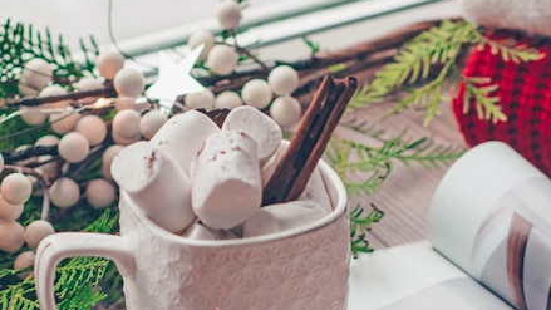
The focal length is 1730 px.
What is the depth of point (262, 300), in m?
0.704
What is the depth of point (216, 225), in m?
0.701
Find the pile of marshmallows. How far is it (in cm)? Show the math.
Position in the image: (212, 176)
Edges: (112, 163), (328, 196)
Apparent span = √((328 - 112)² + (196 - 163)²) = 219 px
Physical span ≈ 8.9 cm
Distance from the camera = focal length · physical span / apparent span = 1730 · 8.9 / 219 = 70.3 cm
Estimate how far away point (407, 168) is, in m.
1.013
